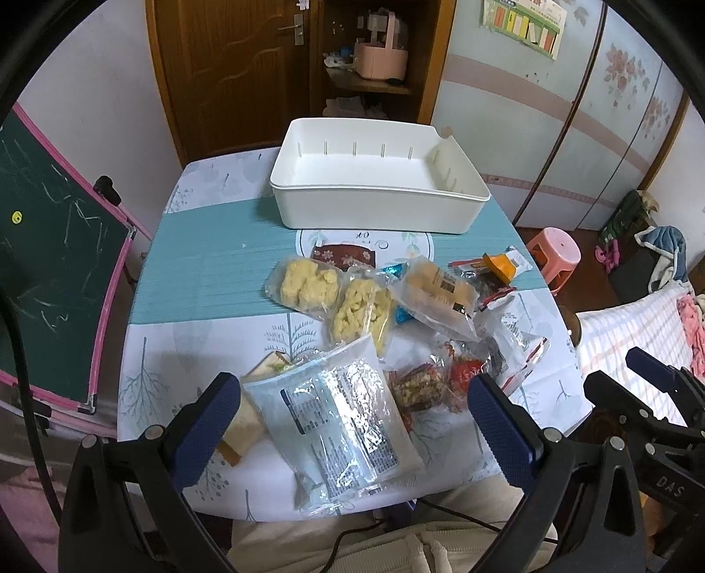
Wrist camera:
Question: If you measured from the camera, how much farther would pixel (191,132) be than pixel (411,83) in centimeters? Just the number.
Answer: 43.4

Question: Tell me the distance between pixel (411,83) and pixel (439,247). I need it in centimeters. Just the number.
Answer: 82.1

Question: How far is pixel (191,132) to pixel (190,329) in centimeters? Just the number.
Answer: 156.5

Question: Is pixel (432,298) in excess of 60 cm from the lens? (yes/no)
Answer: no

Question: How far off is pixel (175,497) from whoever took this picture in centimeters? Just the number.
Answer: 4.0

Question: Find the distance between pixel (190,329) and the camera. I need it in centimeters. Just the number.
Answer: 30.2

